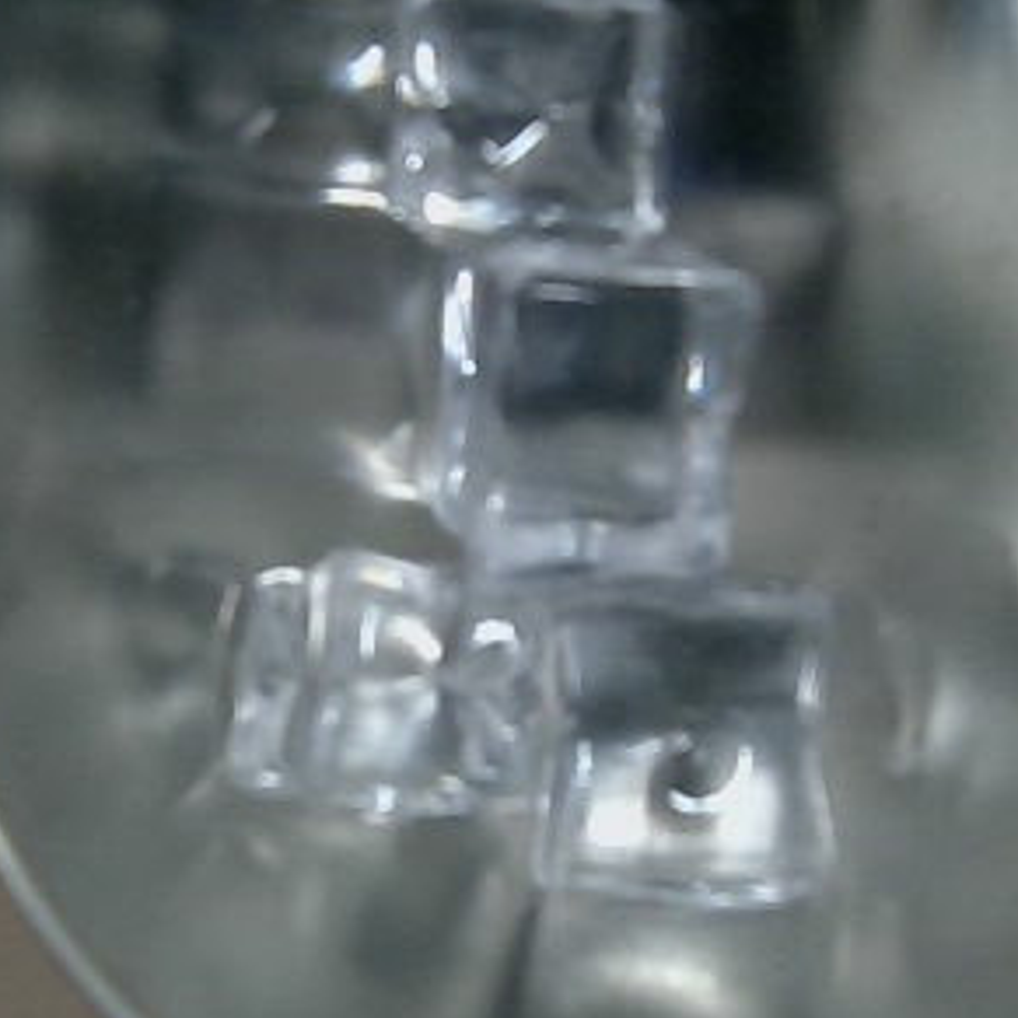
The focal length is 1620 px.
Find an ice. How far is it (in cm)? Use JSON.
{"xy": [680, 785], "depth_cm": 9.9}
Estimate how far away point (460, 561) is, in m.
0.11
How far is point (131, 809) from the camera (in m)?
0.10
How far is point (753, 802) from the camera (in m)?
0.10
